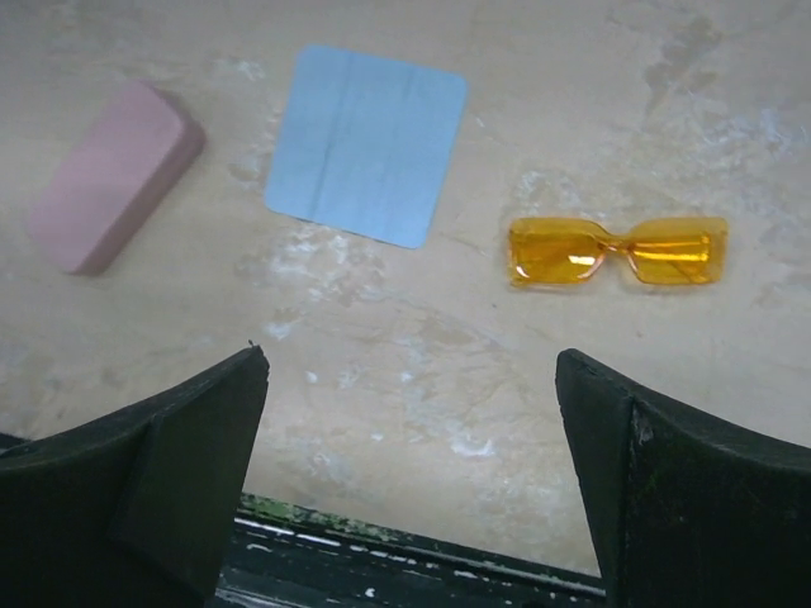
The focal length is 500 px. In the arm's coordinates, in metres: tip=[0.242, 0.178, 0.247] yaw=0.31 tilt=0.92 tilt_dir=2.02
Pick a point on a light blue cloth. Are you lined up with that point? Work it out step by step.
Light blue cloth: pixel (368, 142)
Going straight down, the gripper lands at: (468, 337)
Offset right in the picture ≈ -0.076 m
Offset up in the picture ≈ 0.152 m
Picture right, in the arm's axes = (cos(yaw), sin(yaw)) = (cos(0.31), sin(0.31)) = (0.952, 0.305)
Picture up, in the arm's axes = (-sin(yaw), cos(yaw)) = (-0.305, 0.952)
Move = offset right × picture right + offset up × picture up = -0.076 × (0.952, 0.305) + 0.152 × (-0.305, 0.952) = (-0.119, 0.122) m
Goal = tip + move = (0.242, 0.178) + (-0.119, 0.122) = (0.123, 0.300) m
Length of the move = √((-0.119)² + 0.122²) = 0.170 m
Lined up (within 0.02 m)? 0.170 ≥ 0.02, so no
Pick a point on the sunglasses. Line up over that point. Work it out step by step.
Sunglasses: pixel (617, 250)
Going straight down, the gripper lands at: (468, 337)
Offset right in the picture ≈ 0.106 m
Offset up in the picture ≈ 0.062 m
Picture right, in the arm's axes = (cos(yaw), sin(yaw)) = (cos(0.31), sin(0.31)) = (0.952, 0.305)
Picture up, in the arm's axes = (-sin(yaw), cos(yaw)) = (-0.305, 0.952)
Move = offset right × picture right + offset up × picture up = 0.106 × (0.952, 0.305) + 0.062 × (-0.305, 0.952) = (0.082, 0.091) m
Goal = tip + move = (0.242, 0.178) + (0.082, 0.091) = (0.324, 0.269) m
Length of the move = √(0.082² + 0.091²) = 0.122 m
Lined up to begin with (within 0.02 m)? 0.122 ≥ 0.02, so no
